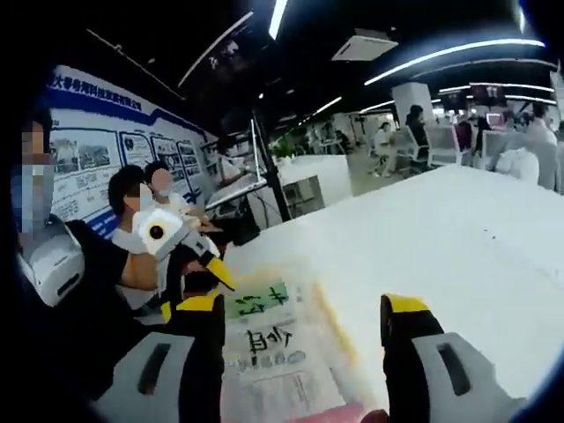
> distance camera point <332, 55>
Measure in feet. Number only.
7.9
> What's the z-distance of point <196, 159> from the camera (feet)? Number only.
11.5
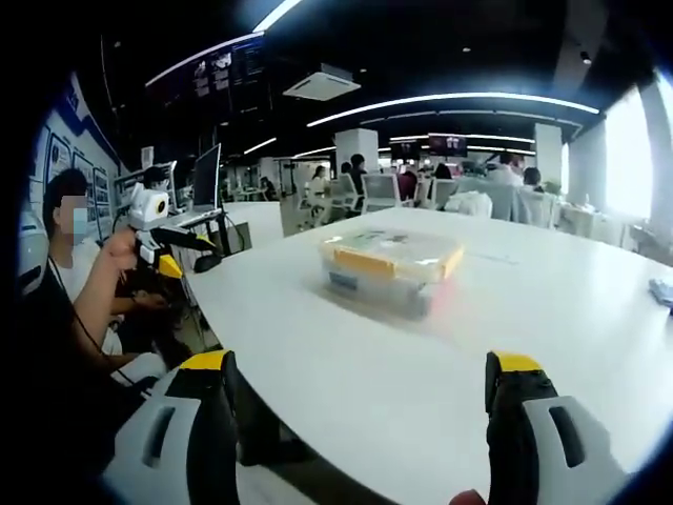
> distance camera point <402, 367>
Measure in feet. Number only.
0.8
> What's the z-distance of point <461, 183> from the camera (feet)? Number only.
4.7
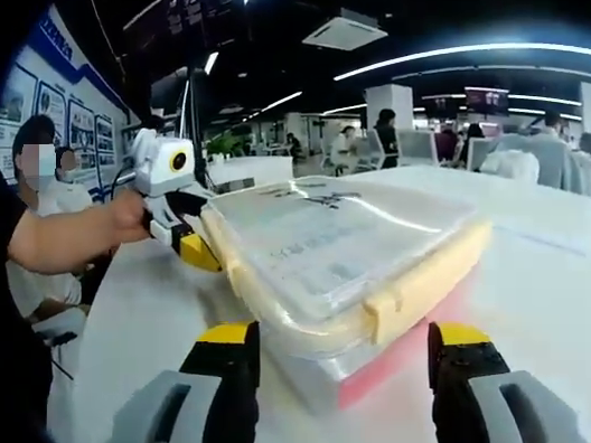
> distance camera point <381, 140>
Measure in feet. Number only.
8.6
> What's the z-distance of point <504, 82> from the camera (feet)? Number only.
8.5
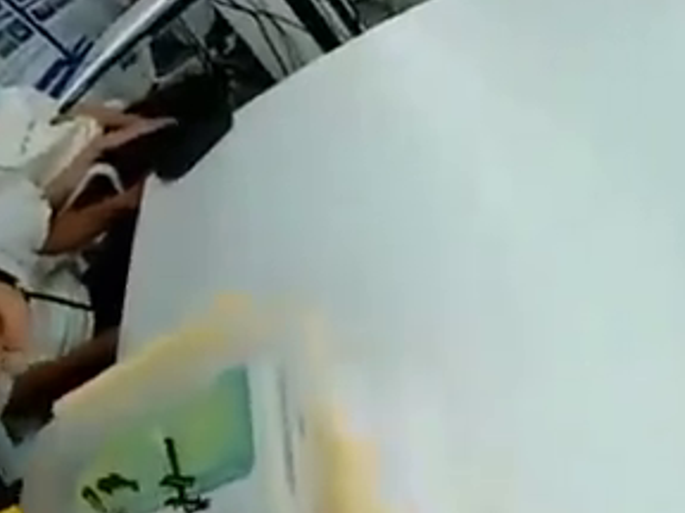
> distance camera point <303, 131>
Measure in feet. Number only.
1.3
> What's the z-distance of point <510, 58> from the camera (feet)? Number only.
1.1
